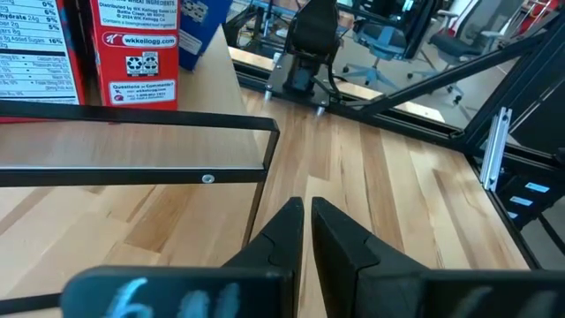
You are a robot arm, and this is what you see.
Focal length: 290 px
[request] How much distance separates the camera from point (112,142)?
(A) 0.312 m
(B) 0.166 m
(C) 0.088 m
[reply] B
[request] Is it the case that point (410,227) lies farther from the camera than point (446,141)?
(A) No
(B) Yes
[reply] A
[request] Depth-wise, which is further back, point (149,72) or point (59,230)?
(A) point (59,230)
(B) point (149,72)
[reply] A
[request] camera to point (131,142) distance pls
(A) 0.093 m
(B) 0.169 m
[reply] B
